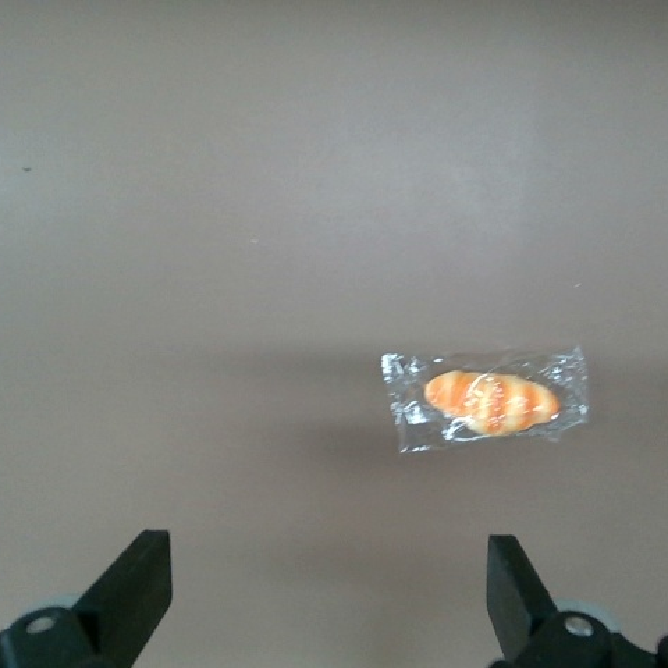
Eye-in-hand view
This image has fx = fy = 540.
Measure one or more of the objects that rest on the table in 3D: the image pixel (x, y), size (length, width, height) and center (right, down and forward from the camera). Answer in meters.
1. plastic wrapped bread: [437, 402]; [0.202, 0.101, 0.033]; [0.155, 0.064, 0.535] m

